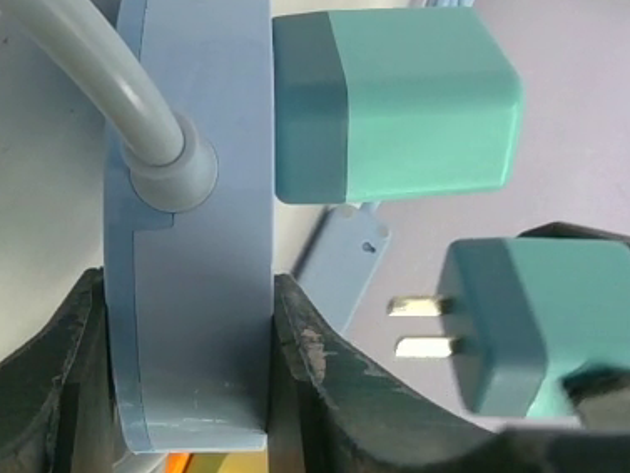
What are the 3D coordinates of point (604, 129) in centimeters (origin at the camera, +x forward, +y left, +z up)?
(81.0, -30.0, 11.4)

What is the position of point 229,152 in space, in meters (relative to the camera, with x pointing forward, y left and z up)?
(0.116, 0.014, 0.014)

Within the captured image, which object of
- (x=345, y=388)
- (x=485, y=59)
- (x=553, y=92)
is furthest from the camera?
(x=553, y=92)

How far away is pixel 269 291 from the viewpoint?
119 millimetres

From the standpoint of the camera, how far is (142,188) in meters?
0.110

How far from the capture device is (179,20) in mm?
129

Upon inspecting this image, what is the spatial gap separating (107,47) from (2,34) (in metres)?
0.057

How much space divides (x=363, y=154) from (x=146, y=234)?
4.4 centimetres

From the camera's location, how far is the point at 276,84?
5.12 inches

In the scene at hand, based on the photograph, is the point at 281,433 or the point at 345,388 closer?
the point at 345,388

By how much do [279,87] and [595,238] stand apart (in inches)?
4.36

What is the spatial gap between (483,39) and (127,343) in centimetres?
8.7

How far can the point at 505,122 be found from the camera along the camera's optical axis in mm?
136

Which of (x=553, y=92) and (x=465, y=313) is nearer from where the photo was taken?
(x=465, y=313)

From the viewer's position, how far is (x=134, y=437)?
132 mm

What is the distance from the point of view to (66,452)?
81 millimetres

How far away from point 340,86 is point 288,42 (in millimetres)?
16

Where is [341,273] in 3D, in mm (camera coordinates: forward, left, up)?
(492, -16, -24)

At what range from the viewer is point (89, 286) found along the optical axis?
12.7 cm

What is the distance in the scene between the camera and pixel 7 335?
0.598 ft

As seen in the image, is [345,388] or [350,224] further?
[350,224]

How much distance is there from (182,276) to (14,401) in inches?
1.57

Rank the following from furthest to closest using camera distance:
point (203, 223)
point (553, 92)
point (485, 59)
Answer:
point (553, 92) → point (485, 59) → point (203, 223)
